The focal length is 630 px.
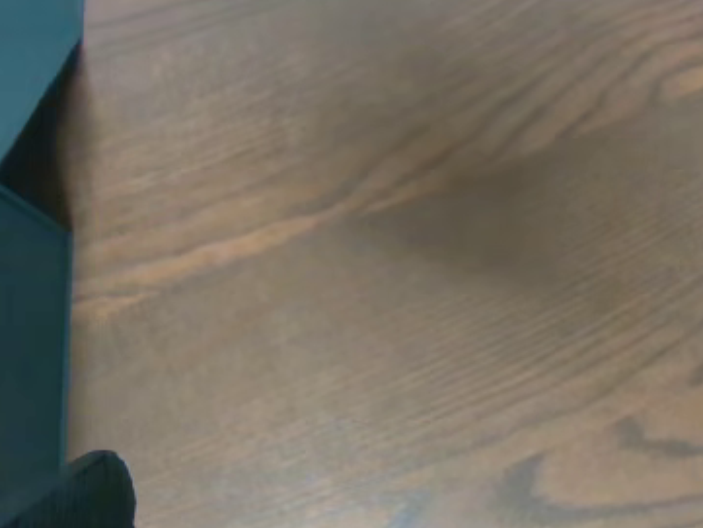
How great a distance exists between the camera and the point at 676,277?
14.69 inches

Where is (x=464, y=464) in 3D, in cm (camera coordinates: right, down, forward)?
(6.6, 11.6, 36.0)

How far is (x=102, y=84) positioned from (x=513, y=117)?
30.3 cm

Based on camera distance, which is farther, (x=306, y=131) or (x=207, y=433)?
(x=306, y=131)

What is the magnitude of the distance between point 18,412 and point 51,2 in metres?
0.33

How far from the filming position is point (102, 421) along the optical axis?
404 mm

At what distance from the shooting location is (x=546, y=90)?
0.43 m

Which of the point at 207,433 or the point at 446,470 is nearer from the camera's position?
the point at 446,470

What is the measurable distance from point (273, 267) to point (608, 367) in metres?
0.22

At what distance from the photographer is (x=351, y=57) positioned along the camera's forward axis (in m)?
0.47

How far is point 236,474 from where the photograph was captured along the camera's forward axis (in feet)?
1.25

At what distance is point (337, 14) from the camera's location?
480 mm

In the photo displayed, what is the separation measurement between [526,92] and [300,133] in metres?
0.16

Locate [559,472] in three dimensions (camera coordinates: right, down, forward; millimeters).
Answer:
(119, 119, 349)

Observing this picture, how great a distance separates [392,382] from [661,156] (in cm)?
23.2

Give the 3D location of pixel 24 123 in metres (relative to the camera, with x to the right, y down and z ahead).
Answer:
(-0.200, -0.087, 0.414)

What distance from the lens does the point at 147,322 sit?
42.1cm

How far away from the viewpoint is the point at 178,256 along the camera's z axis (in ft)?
1.42

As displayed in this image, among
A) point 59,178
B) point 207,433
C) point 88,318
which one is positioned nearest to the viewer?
point 207,433

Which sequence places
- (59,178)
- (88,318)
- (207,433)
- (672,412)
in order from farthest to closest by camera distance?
(59,178), (88,318), (207,433), (672,412)

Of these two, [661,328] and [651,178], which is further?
[651,178]

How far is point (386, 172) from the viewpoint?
43.0 cm

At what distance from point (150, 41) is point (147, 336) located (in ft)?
0.75
